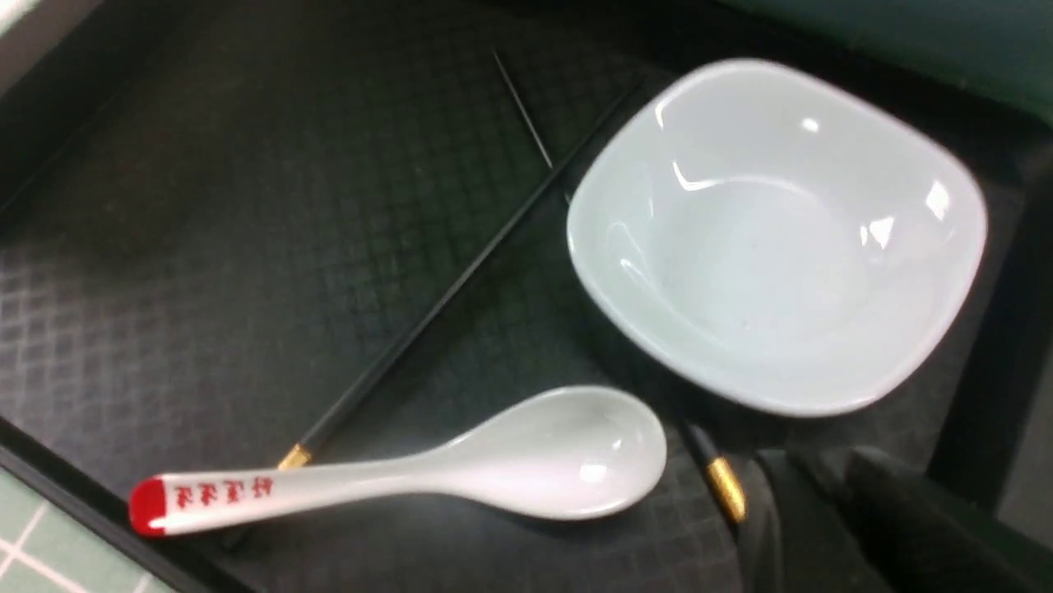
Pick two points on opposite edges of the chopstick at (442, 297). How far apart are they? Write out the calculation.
True size ≈ 21.2 cm
Edges: (287, 468), (640, 80)
Apparent size = √((640 − 287)² + (468 − 80)²) = 525 px
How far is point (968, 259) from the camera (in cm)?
24.6
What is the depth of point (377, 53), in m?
0.34
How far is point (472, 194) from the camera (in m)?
0.30
